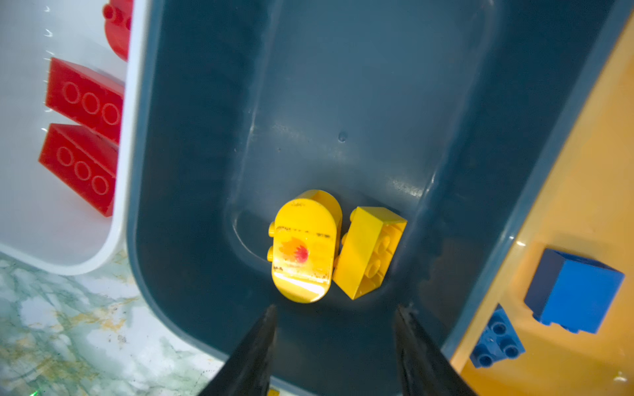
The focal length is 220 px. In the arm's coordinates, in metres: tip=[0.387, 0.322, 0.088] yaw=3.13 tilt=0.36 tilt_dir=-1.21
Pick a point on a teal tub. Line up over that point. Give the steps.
Teal tub: pixel (342, 86)
Spot straight below the gripper: (339, 273)
Gap right in the picture: about 0.000 m
Gap up in the picture: about 0.108 m
Picture right, in the arm's axes = (cos(yaw), sin(yaw)) = (cos(3.13), sin(3.13)) = (-1.000, 0.012)
Picture up, in the arm's axes = (-sin(yaw), cos(yaw)) = (-0.012, -1.000)
Move = gap right * picture right + gap up * picture up = 0.000 * (-1.000, 0.012) + 0.108 * (-0.012, -1.000) = (-0.001, -0.108) m
New position = tip + move = (0.387, 0.322) + (-0.001, -0.108) = (0.386, 0.214) m
Length of the move = sqrt((-0.001)^2 + (-0.108)^2) = 0.108 m
Lined up before moving (within 0.02 m)? 0.108 >= 0.02, so no
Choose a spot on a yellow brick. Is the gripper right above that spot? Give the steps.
Yellow brick: pixel (370, 250)
Spot straight below the gripper: (339, 273)
Gap right in the picture: about 0.018 m
Gap up in the picture: about 0.016 m
Picture right, in the arm's axes = (cos(yaw), sin(yaw)) = (cos(3.13), sin(3.13)) = (-1.000, 0.012)
Picture up, in the arm's axes = (-sin(yaw), cos(yaw)) = (-0.012, -1.000)
Move = gap right * picture right + gap up * picture up = 0.018 * (-1.000, 0.012) + 0.016 * (-0.012, -1.000) = (-0.018, -0.016) m
New position = tip + move = (0.387, 0.322) + (-0.018, -0.016) = (0.369, 0.306) m
Length of the move = sqrt((-0.018)^2 + (-0.016)^2) = 0.024 m
Lined up (within 0.02 m)? 0.024 >= 0.02, so no
